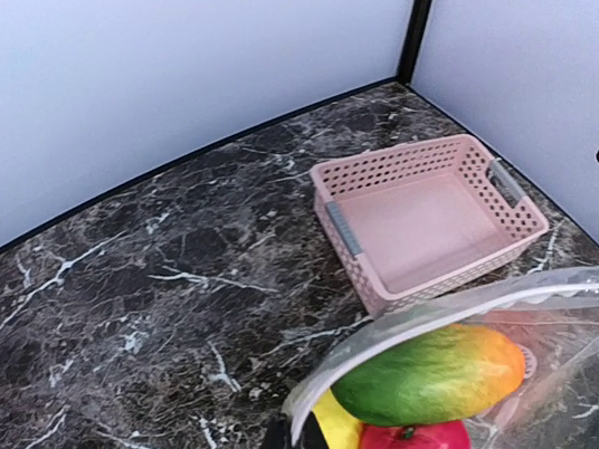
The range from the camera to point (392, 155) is 54.1 centimeters.
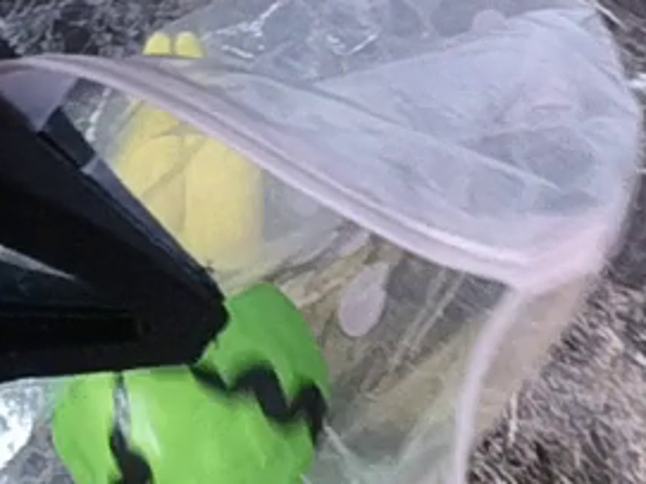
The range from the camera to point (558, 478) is 34.4 centimeters.
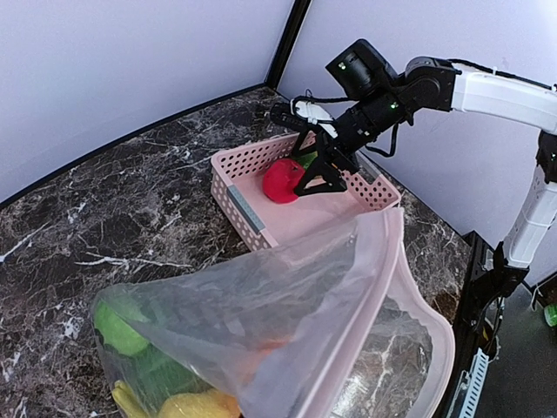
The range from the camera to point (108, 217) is 41.3 centimeters.
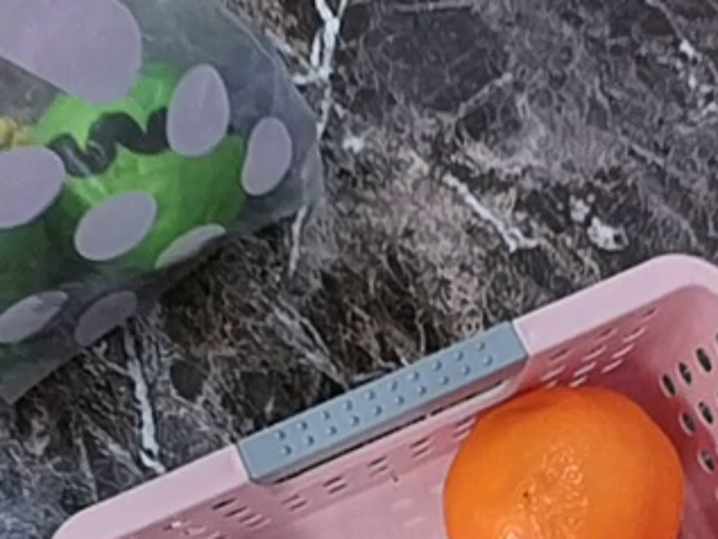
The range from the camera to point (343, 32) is 34.5 centimeters.
